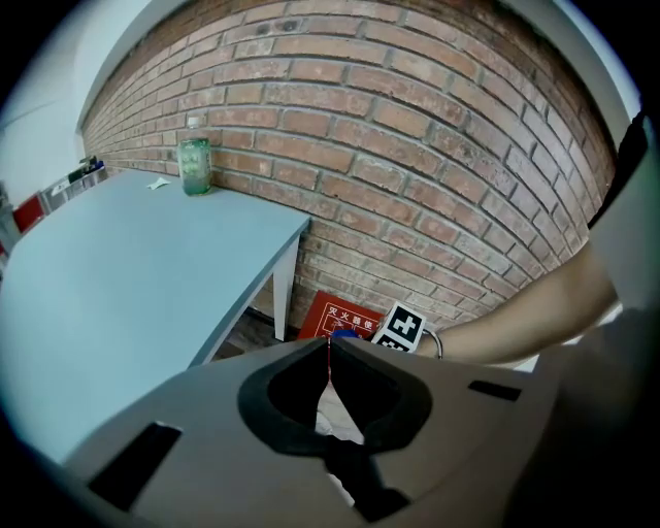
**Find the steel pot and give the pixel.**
Not in this picture.

**How far away from the viewer does the point at (303, 169) sit (inches)? Number only.**
13.1

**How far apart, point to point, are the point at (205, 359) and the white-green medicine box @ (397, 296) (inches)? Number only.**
Not in frame.

**How far away does the red fire extinguisher box sit from the point where this was shot (inches)? Number only.**
17.8

**If you stretched a string from the point at (374, 298) straight to the point at (339, 230), how long would it be (inches)? Number only.**
11.0

